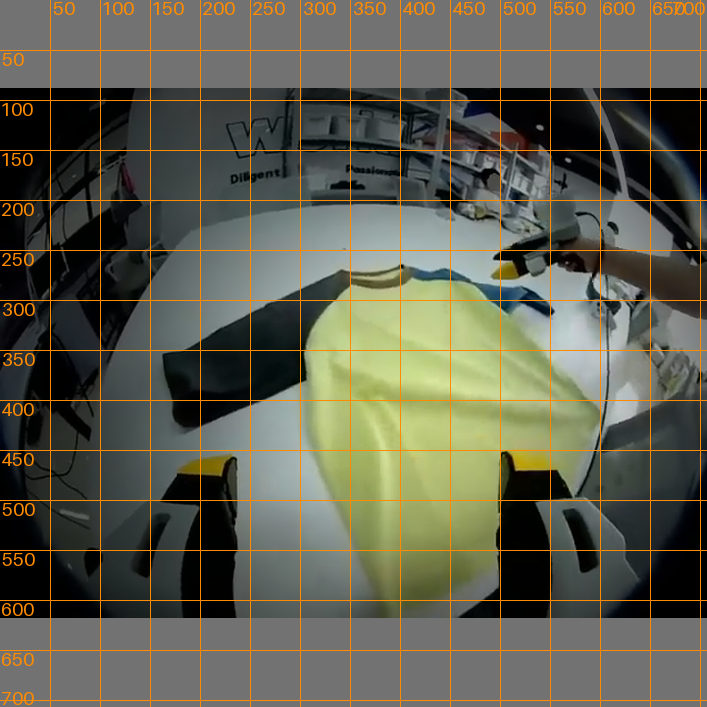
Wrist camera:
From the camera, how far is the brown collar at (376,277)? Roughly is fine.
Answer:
381 millimeters.
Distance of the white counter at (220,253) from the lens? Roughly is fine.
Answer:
473 millimeters.
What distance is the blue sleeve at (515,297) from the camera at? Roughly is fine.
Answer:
375 millimeters.
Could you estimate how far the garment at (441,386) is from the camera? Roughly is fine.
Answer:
228 millimeters.
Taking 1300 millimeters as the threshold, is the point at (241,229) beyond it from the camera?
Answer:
No.
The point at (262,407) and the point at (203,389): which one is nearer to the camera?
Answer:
The point at (203,389).
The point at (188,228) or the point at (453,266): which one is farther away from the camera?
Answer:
The point at (188,228).
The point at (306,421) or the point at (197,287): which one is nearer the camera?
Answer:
The point at (306,421).
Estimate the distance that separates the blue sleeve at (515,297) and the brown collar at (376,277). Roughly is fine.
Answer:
277 millimeters.
